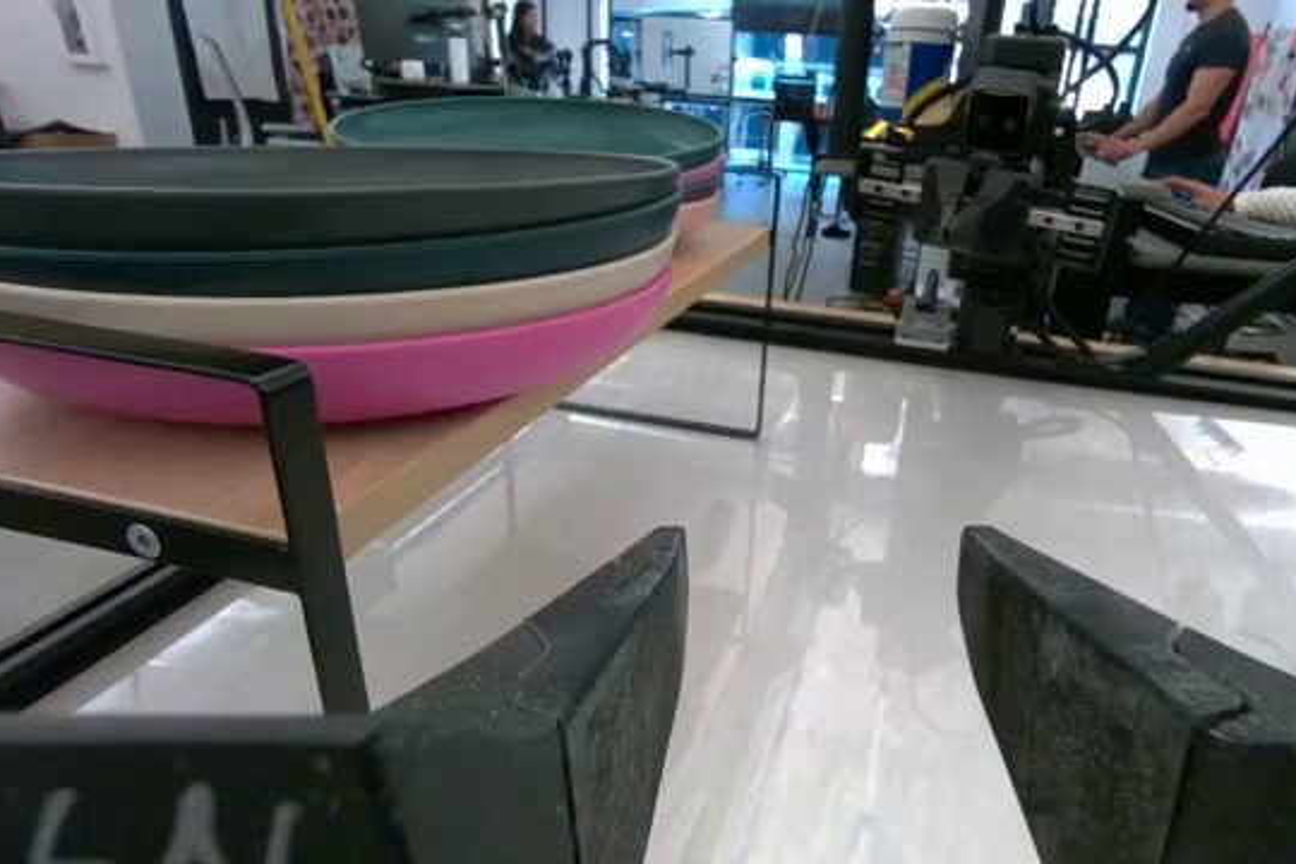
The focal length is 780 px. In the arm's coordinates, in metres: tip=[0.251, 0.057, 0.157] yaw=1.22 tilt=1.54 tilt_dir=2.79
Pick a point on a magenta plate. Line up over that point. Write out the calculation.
Magenta plate: pixel (390, 380)
Going straight down, the gripper lands: below the picture
Gap right in the picture ~ -0.095 m
Gap up in the picture ~ 0.077 m
Picture right, in the arm's axes = (cos(yaw), sin(yaw)) = (cos(1.22), sin(1.22)) = (0.344, 0.939)
Picture up, in the arm's axes = (-sin(yaw), cos(yaw)) = (-0.939, 0.344)
Move = gap right * picture right + gap up * picture up = -0.095 * (0.344, 0.939) + 0.077 * (-0.939, 0.344) = (-0.105, -0.063) m
New position = tip + move = (0.251, 0.057) + (-0.105, -0.063) = (0.146, -0.006) m
Length of the move = sqrt((-0.105)**2 + (-0.063)**2) = 0.122 m
Lined up before the move (within 0.02 m)? 0.122 >= 0.02, so no
